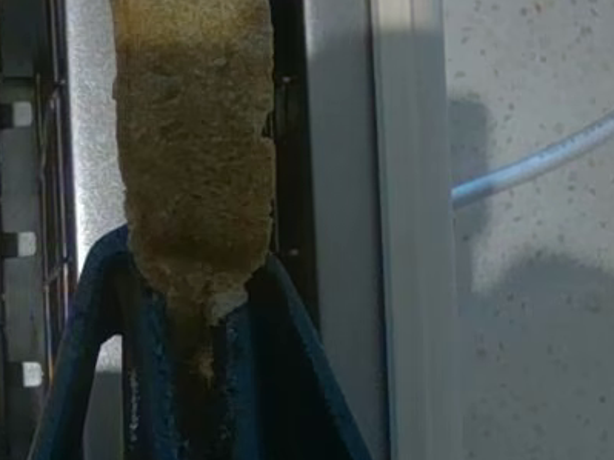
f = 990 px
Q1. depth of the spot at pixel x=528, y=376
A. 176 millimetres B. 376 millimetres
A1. B. 376 millimetres

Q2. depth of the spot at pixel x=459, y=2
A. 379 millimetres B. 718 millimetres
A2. A. 379 millimetres

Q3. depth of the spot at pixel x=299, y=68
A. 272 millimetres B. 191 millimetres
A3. B. 191 millimetres

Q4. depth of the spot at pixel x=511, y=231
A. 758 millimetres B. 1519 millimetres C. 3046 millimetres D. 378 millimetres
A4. D. 378 millimetres

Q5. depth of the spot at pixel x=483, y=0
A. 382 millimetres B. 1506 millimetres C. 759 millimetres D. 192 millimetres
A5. A. 382 millimetres

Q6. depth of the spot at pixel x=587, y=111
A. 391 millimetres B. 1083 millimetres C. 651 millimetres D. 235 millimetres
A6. A. 391 millimetres

